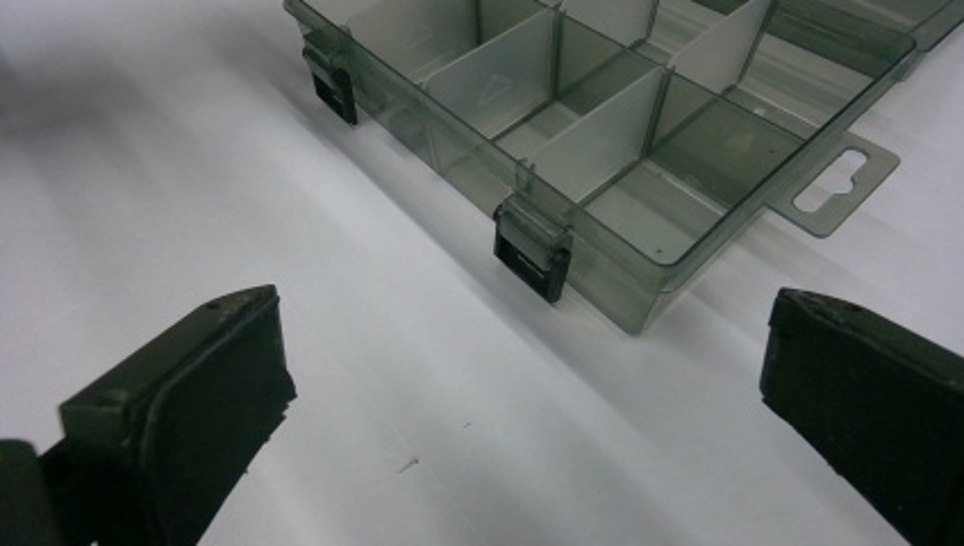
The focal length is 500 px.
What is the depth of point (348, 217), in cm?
18.5
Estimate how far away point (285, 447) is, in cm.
14.0
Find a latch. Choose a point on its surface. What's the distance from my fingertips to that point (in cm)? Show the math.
Where the fingertips would meet: at (520, 301), depth: about 11.2 cm
Latch: at (533, 242), depth: about 14.1 cm
Ahead = object depth - fingertip depth = 14.1 - 11.2 = 2.9 cm
Right of the fingertips: about 0.6 cm
Down from the fingertips: about -1.5 cm
Total distance = sqrt(ahead^2 + right^2 + down^2) = sqrt(2.9^2 + 0.6^2 + (-1.5)^2) = 3.3 cm
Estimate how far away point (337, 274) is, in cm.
17.1
